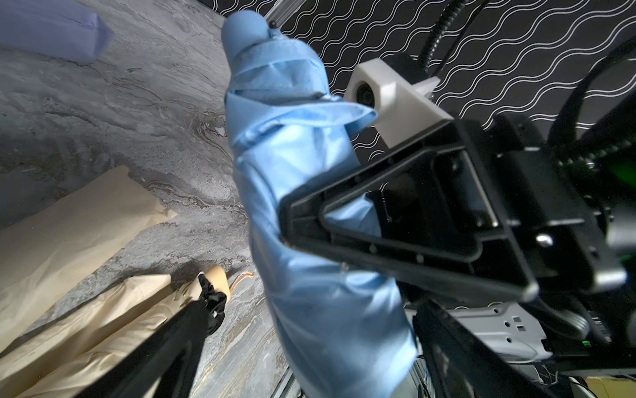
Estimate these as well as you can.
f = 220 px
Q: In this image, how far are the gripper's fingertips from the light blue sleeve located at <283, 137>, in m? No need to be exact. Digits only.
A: 0.07
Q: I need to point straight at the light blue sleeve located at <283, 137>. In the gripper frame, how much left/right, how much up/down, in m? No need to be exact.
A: left: 0.01, up: 0.07
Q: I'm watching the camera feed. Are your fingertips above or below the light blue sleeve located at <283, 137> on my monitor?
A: below
